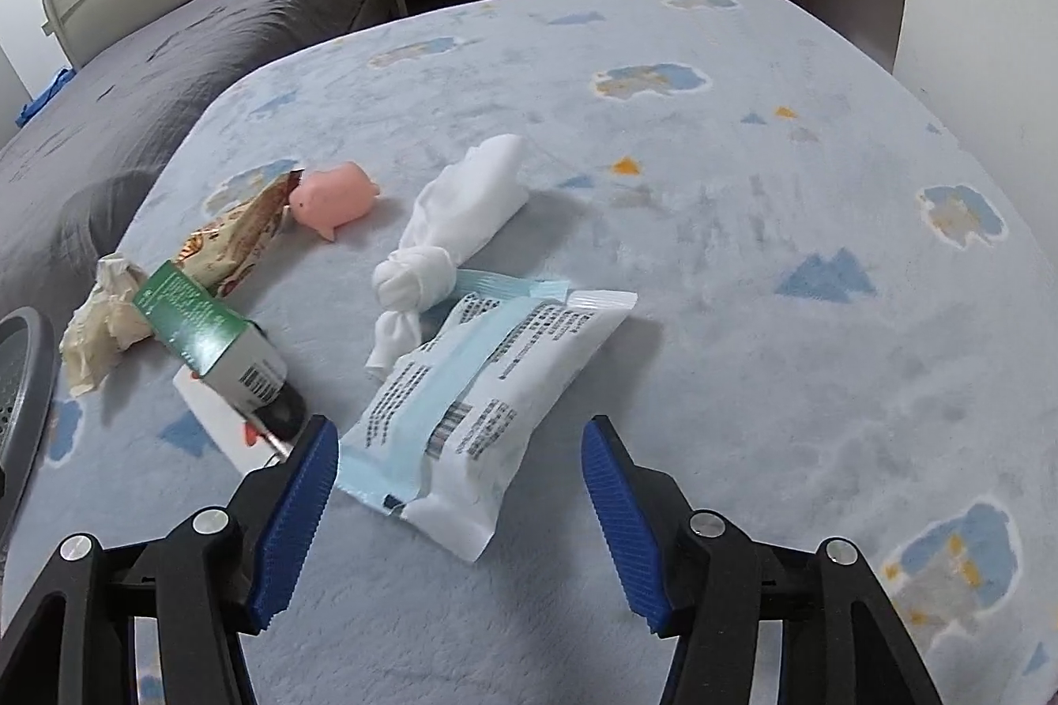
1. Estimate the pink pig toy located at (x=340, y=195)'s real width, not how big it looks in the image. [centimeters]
4.5 centimeters
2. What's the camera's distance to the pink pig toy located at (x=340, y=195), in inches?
9.8 inches
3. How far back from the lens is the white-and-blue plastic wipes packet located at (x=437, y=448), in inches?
5.7 inches
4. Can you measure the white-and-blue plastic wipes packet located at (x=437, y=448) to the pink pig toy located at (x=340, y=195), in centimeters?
15.8 centimeters
